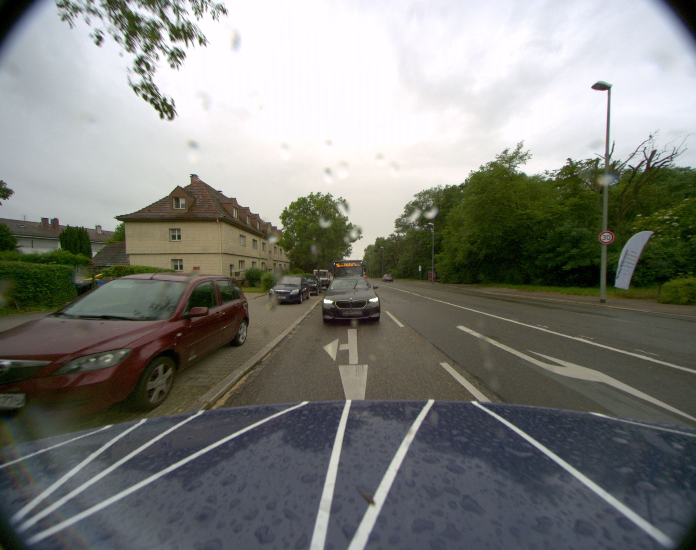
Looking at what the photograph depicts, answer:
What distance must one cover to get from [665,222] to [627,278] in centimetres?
591

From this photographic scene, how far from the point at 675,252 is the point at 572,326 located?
42.7 feet

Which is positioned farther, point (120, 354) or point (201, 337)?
point (201, 337)

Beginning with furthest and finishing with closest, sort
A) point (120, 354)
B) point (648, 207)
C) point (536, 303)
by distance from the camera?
1. point (648, 207)
2. point (536, 303)
3. point (120, 354)

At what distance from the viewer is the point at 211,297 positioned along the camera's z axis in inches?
164

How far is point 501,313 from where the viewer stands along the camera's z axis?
31.7ft

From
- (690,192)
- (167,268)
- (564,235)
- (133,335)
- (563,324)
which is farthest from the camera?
(690,192)

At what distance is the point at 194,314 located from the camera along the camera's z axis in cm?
407

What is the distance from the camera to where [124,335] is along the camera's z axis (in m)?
2.72

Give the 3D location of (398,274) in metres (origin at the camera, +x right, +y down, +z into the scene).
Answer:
(13.80, -0.82, 68.90)

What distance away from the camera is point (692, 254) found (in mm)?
13287

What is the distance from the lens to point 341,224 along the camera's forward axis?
2178cm

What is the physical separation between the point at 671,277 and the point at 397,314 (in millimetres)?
16518

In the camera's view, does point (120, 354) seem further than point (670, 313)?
No

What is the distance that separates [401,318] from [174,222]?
21.5 metres

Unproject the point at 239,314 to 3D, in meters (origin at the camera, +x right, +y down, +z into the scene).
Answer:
(-2.27, 0.76, 5.06)

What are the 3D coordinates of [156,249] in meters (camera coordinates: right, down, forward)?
(-16.49, -2.45, 20.95)

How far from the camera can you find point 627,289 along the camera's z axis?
44.7ft

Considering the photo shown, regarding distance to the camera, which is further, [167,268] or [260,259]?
[260,259]

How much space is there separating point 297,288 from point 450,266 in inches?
1251

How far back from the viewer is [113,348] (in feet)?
8.34

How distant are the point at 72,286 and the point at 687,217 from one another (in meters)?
33.7

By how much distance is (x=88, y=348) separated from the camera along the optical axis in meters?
2.48
